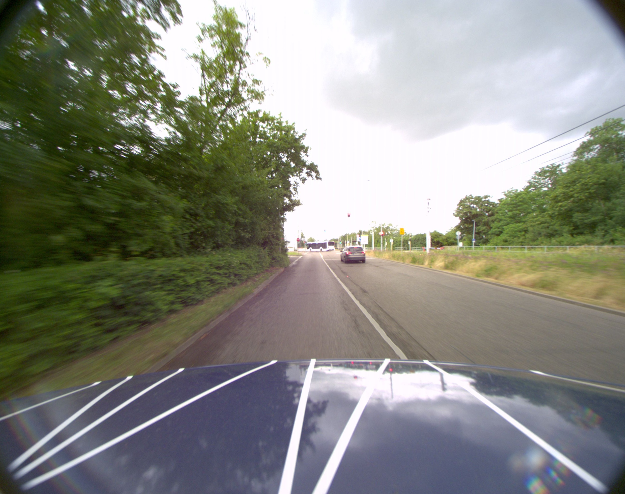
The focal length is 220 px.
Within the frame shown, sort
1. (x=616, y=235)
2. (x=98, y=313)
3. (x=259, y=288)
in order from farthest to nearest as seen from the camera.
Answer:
(x=616, y=235), (x=259, y=288), (x=98, y=313)

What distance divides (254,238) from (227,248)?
3476 millimetres

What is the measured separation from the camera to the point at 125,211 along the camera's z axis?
4261 mm

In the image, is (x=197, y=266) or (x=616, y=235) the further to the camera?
(x=616, y=235)

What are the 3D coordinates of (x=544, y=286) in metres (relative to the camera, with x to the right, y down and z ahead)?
(6.76, 1.10, 6.44)

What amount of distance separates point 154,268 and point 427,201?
30.9m

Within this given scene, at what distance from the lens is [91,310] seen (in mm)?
2905

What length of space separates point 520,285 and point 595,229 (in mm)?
29580

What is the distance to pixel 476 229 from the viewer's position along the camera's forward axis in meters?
41.2

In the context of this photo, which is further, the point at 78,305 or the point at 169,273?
the point at 169,273

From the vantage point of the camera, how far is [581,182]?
975 inches

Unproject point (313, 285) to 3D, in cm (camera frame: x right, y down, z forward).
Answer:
(-3, 154, 928)

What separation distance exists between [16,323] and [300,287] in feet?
24.3

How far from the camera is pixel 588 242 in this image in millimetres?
21994

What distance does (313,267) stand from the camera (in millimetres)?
17065

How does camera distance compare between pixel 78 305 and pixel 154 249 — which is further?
pixel 154 249

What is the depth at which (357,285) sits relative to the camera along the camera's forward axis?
29.7 ft

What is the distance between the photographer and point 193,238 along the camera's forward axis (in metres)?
6.87

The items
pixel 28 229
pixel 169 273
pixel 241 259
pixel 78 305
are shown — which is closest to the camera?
pixel 78 305

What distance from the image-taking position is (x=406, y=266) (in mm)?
15488

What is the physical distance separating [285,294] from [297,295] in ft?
1.58

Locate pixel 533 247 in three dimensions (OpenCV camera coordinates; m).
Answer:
(28.49, -0.31, 28.45)

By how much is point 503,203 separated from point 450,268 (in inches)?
1421
